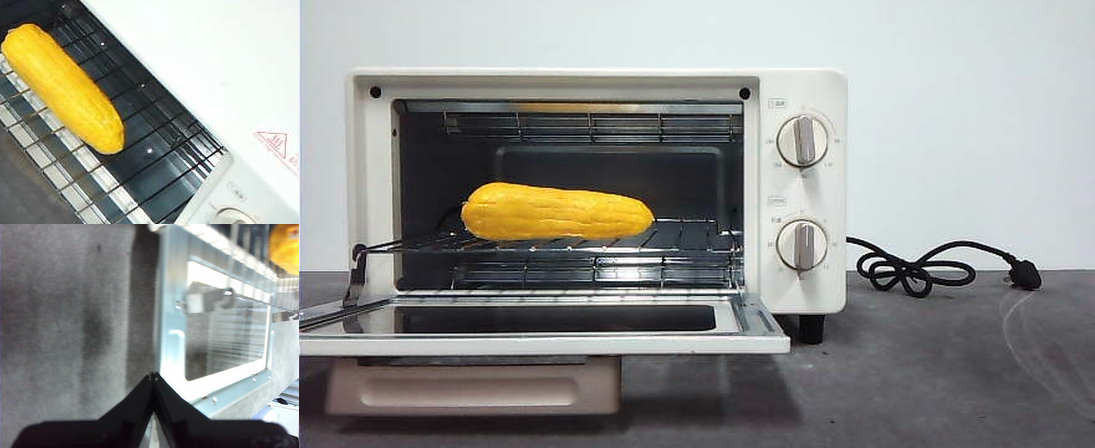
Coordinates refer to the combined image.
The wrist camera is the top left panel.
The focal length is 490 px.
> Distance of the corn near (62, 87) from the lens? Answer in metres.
0.381 metres
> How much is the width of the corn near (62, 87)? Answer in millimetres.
42 millimetres
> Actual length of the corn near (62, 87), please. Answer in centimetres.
13.1 centimetres
